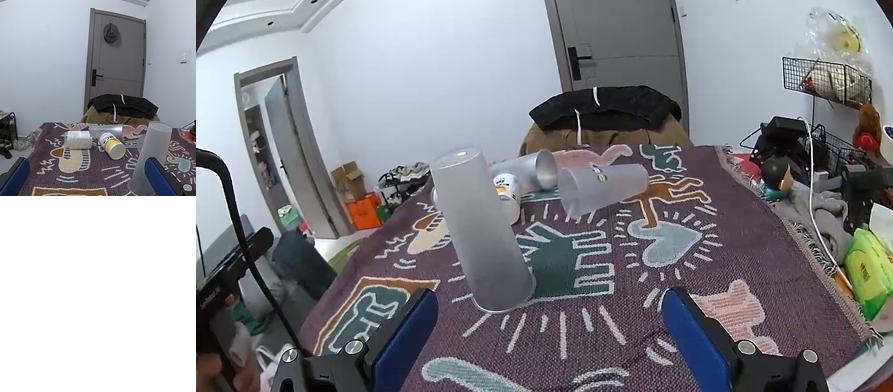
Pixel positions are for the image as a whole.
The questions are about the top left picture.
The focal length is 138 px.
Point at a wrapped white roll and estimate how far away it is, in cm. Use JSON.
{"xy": [77, 140], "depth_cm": 50.1}
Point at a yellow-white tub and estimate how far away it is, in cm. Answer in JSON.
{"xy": [111, 144], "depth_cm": 46.0}
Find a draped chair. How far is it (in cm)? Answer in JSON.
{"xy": [121, 107], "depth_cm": 93.6}
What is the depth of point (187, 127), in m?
1.050
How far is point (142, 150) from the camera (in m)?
0.289
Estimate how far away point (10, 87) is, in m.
1.732
